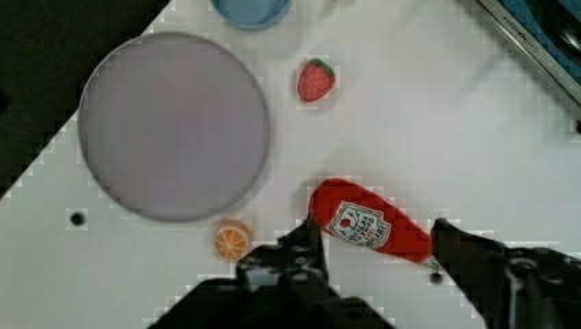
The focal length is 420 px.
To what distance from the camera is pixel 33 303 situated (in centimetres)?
57.8

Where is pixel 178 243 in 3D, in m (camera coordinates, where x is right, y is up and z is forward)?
(-0.162, -0.114, 0.582)

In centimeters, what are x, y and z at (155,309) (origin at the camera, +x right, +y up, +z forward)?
(-19.4, -20.4, 58.1)

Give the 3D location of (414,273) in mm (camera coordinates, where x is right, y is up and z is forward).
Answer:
(161, -155, 580)

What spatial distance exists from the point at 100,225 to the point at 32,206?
3.85 inches

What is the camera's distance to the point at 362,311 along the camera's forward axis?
8.7 centimetres

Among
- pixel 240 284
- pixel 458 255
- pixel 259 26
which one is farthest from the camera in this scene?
pixel 259 26

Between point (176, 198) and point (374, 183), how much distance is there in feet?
0.882

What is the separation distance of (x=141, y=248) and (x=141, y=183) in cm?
9.3

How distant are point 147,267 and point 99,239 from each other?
0.251 feet

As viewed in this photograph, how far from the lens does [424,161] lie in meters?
0.580

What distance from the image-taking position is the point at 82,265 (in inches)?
22.85

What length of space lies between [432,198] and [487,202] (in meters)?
0.075

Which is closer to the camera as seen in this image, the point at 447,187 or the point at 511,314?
the point at 511,314

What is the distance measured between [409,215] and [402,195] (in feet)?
0.096

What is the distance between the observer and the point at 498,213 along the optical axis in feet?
1.902

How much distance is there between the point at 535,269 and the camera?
0.390 ft

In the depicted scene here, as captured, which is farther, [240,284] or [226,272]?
[226,272]

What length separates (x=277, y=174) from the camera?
57.6 centimetres

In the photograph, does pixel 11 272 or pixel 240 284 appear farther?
pixel 11 272

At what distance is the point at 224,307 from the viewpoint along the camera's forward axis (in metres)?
0.097

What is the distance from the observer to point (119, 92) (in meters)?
0.547

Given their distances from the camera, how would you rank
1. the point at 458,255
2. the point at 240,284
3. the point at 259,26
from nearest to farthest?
the point at 240,284 → the point at 458,255 → the point at 259,26
